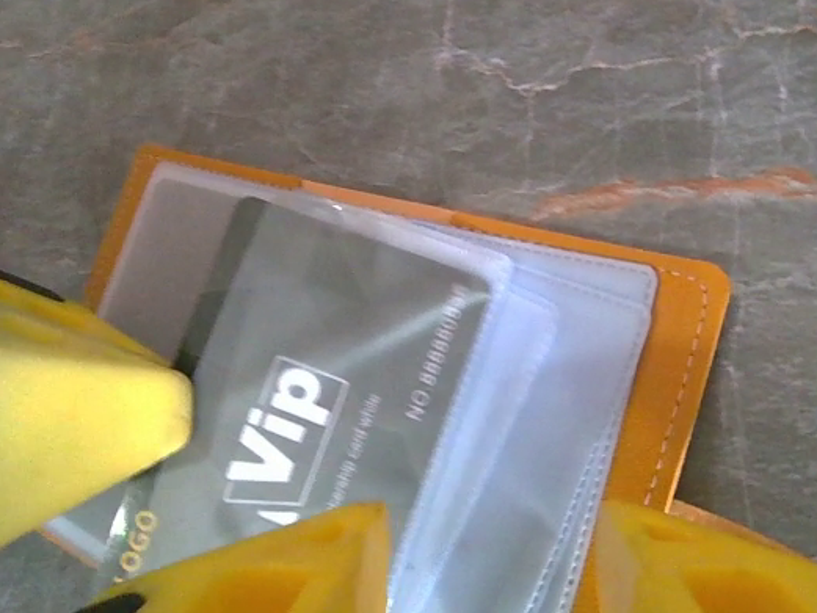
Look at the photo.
**Would moving the gripper 63 millimetres in its pointing direction leave it still before the grey VIP card near (326, 344)? Answer yes or no.**
No

**sideways offset the tan-orange card holder near (693, 293) vs gripper
Use mm.**
right: 35

**Looking at the image, does the grey VIP card near (326, 344) sit to the right of the end effector? Answer yes or no.**
No

